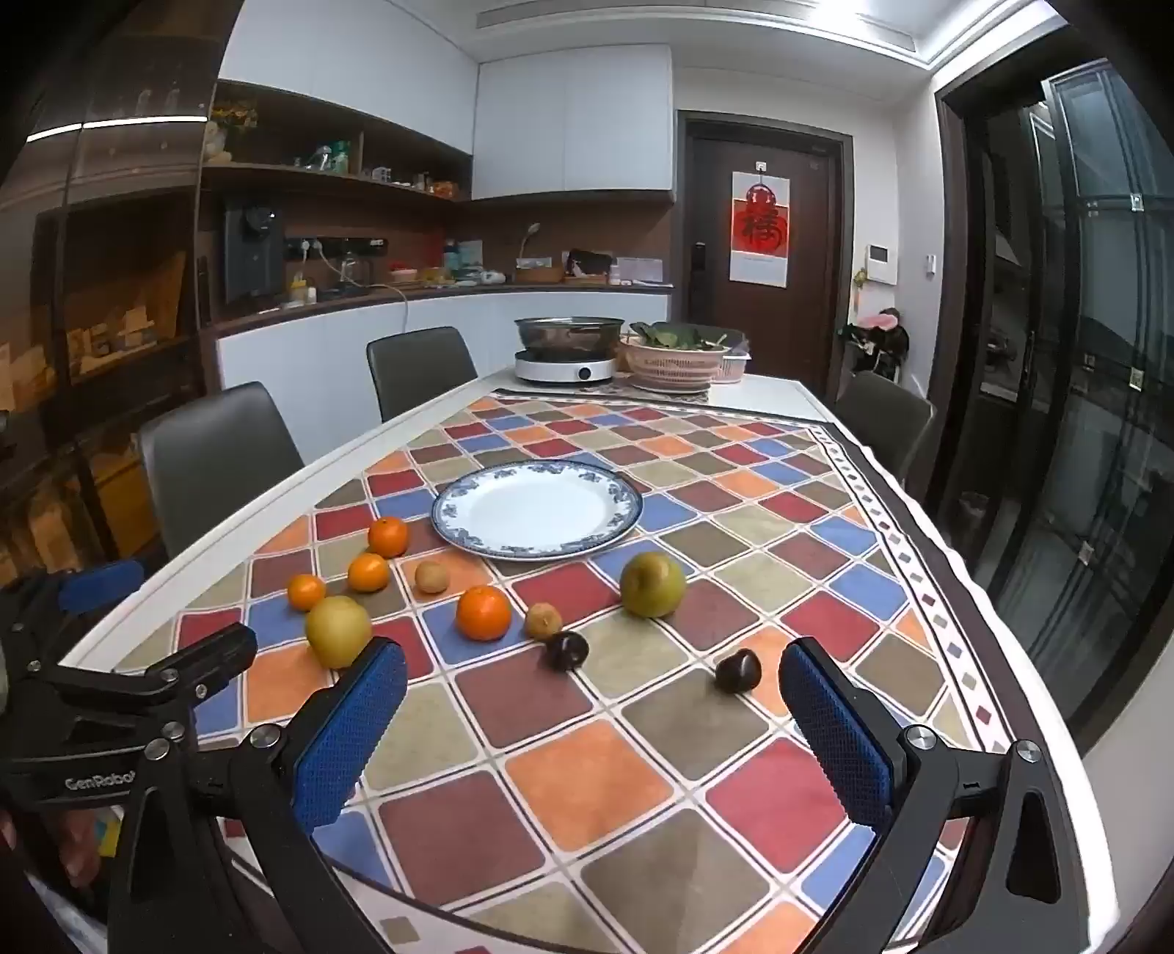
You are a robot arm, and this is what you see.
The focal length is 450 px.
The blue-rimmed white plate at pixel (536, 511) stays put; to reach it, must the green pear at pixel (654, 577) move farther from the camera or closer to it?
a. farther b. closer
-> a
to bring the blue-rimmed white plate at pixel (536, 511) to the small brown fruit at pixel (544, 621), closer to camera or farther from camera?
a. closer b. farther
-> a
Thinking about the blue-rimmed white plate at pixel (536, 511), would the small orange at pixel (483, 607) need to go farther away from the camera or closer to the camera to end up in the same spot?
a. closer b. farther
-> b
Does the small orange at pixel (483, 607) measure over 90 mm across?
a. No b. Yes
-> a
Is the measured width of the green pear above 100 mm?
a. No b. Yes
-> a
